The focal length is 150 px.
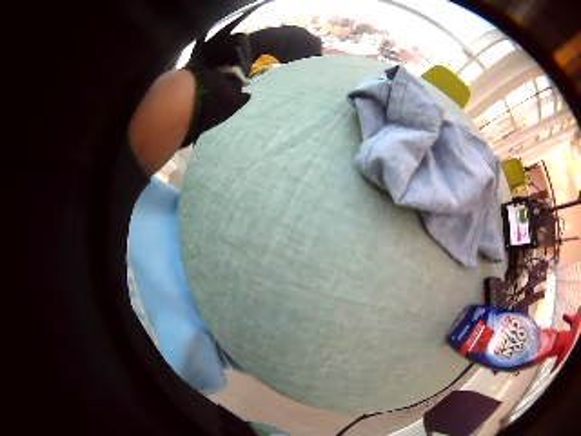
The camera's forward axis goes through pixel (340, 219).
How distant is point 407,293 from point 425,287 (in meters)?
0.028

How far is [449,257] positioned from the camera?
0.161 m

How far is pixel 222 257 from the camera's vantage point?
11.6cm

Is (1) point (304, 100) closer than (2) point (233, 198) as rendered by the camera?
No

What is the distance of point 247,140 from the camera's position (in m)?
0.153

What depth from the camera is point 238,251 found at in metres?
0.122

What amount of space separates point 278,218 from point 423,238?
16.3 cm

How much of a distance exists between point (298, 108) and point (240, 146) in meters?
0.102

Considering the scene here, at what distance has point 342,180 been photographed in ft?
0.518

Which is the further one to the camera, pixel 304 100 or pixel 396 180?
pixel 304 100

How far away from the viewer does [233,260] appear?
0.118 metres

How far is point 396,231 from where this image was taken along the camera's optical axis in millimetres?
155

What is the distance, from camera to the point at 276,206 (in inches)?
5.54

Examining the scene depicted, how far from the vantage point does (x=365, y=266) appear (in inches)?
5.52

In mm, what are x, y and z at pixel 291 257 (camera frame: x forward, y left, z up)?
(131, 46, -35)

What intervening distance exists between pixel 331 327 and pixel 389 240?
4.21 inches

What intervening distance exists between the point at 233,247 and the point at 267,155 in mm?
111

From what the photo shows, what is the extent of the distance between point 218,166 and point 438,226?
28.2cm

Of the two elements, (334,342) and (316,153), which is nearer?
(334,342)

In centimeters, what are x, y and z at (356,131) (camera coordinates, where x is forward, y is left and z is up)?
(17.9, -2.2, 12.0)

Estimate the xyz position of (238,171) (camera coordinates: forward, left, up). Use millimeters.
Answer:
(141, 119, 56)
